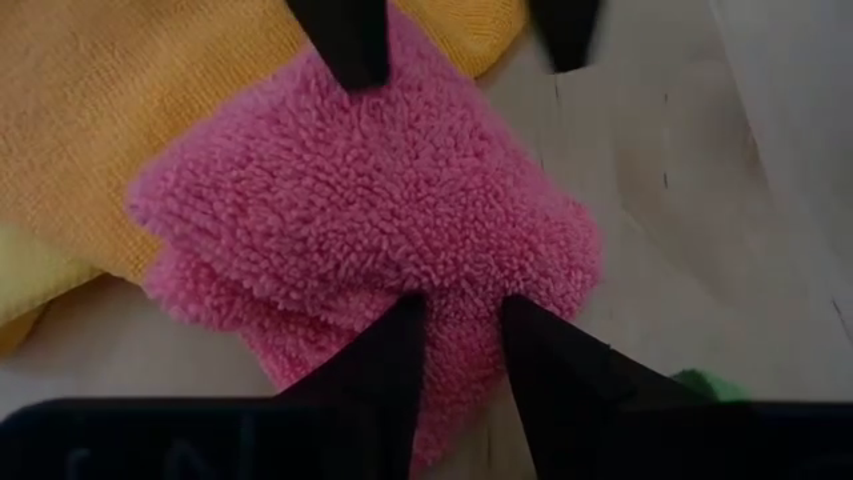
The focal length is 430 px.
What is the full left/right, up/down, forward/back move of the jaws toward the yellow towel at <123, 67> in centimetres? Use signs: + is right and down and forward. (-10, -6, 4)
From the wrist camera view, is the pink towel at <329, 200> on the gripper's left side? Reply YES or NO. YES.
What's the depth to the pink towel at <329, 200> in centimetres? 9
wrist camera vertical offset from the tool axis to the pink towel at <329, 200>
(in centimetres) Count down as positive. -3
